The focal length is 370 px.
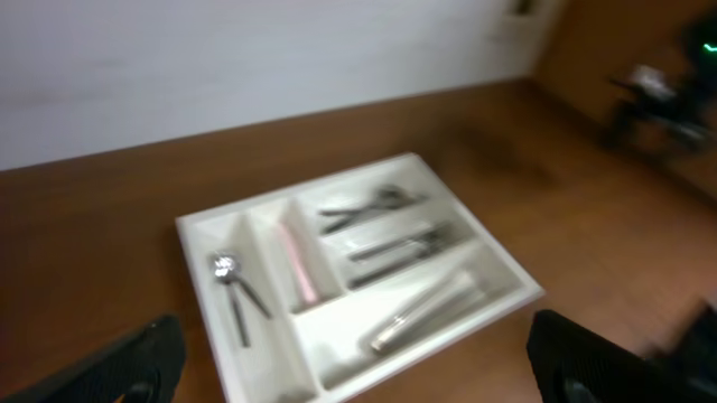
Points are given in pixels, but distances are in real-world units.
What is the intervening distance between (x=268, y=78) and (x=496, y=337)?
0.631 metres

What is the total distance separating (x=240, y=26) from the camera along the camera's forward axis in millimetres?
653

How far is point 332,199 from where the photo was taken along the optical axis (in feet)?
2.110

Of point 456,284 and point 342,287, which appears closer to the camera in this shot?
point 342,287

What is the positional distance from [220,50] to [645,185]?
0.938 metres

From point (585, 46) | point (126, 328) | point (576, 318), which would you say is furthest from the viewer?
point (585, 46)

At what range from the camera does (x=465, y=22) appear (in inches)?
34.54

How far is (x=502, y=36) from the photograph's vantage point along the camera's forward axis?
3.164ft

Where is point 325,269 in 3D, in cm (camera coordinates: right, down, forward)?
(-4.9, 9.6, 52.0)

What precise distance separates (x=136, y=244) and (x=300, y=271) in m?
0.259

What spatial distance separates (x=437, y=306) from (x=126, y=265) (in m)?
0.461

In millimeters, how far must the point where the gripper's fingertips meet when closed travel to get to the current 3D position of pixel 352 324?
424

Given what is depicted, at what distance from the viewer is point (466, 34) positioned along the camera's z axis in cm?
90.3

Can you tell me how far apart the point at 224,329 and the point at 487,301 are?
376 millimetres

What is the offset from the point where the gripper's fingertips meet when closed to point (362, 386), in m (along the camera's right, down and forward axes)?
(0.004, 0.179, 0.321)

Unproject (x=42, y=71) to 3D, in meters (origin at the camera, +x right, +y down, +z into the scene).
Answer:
(-0.494, -0.204, 0.560)

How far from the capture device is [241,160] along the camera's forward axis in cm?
71.1

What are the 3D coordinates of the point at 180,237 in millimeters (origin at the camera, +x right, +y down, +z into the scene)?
(-283, 56, 573)

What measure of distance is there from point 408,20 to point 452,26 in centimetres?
13.1

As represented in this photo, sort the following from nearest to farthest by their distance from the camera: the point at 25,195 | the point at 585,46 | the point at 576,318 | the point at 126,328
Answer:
1. the point at 126,328
2. the point at 576,318
3. the point at 25,195
4. the point at 585,46

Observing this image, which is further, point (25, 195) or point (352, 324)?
point (25, 195)

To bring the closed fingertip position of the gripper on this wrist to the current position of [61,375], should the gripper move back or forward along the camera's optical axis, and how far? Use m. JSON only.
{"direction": "back", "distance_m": 0.032}

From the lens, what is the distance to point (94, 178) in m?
0.635

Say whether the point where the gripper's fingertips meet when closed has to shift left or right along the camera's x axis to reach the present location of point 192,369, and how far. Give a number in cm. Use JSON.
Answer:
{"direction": "left", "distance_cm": 20.5}

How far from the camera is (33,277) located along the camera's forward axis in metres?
0.500

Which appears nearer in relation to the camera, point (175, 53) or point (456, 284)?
point (456, 284)

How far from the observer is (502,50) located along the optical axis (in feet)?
3.284
